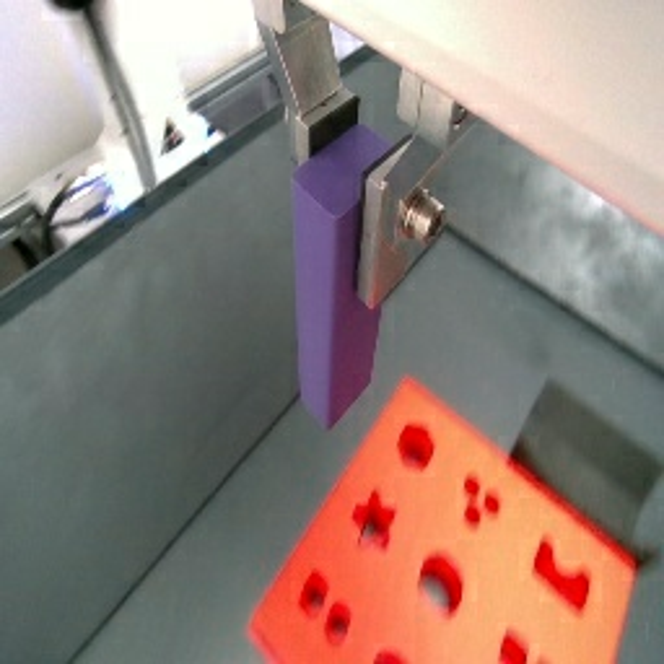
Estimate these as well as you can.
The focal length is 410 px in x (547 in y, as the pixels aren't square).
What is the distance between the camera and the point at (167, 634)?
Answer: 36.3 cm.
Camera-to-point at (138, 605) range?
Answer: 37.5 cm.
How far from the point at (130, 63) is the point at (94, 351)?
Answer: 26.4 cm.
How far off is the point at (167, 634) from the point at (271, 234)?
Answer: 31.2 cm.
